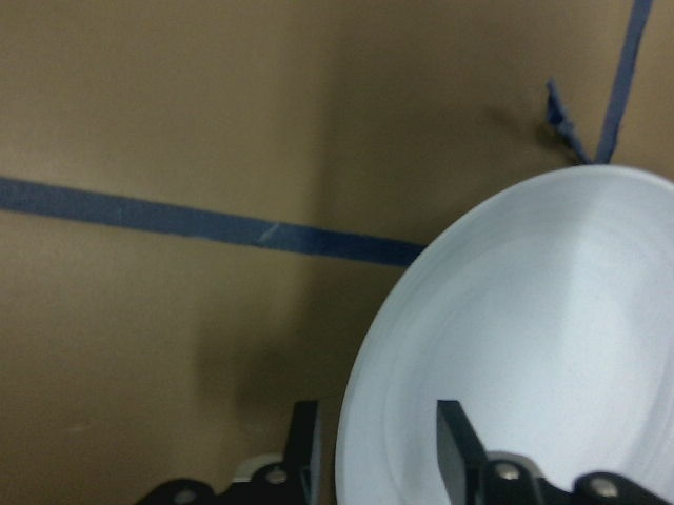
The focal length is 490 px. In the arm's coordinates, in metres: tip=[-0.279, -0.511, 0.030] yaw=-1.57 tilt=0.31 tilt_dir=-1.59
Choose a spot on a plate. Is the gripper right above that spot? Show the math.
Plate: at (532, 316)
Where the gripper would land: (355, 402)
Error right in the image ~ 0.083 m
Error up in the image ~ 0.024 m
Image right, in the arm's axes = (cos(yaw), sin(yaw)) = (cos(-1.57), sin(-1.57)) = (0.001, -1.000)
Image up, in the arm's axes = (-sin(yaw), cos(yaw)) = (1.000, 0.001)
Move = error right * image right + error up * image up = 0.083 * (0.001, -1.000) + 0.024 * (1.000, 0.001) = (0.024, -0.083) m
Goal = tip + move = (-0.279, -0.511) + (0.024, -0.083) = (-0.255, -0.594) m
Length of the move = sqrt(0.024**2 + (-0.083)**2) = 0.086 m
Lined up (within 0.02 m)? 0.086 >= 0.02, so no
